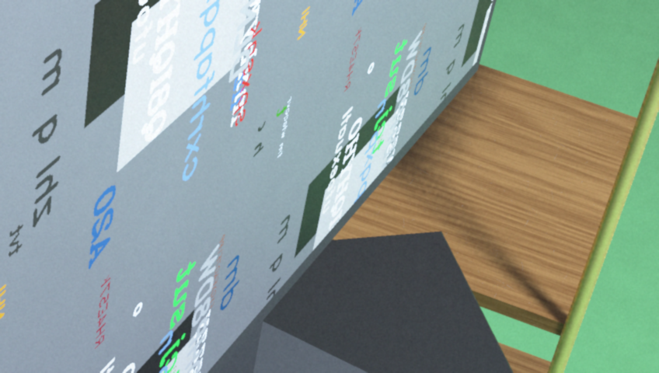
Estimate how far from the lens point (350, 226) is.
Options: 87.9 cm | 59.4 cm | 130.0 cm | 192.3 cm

130.0 cm

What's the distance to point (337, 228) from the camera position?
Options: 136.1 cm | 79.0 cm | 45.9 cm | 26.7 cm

79.0 cm

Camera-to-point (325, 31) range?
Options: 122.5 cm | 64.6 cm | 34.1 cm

64.6 cm

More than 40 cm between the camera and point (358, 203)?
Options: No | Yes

Yes

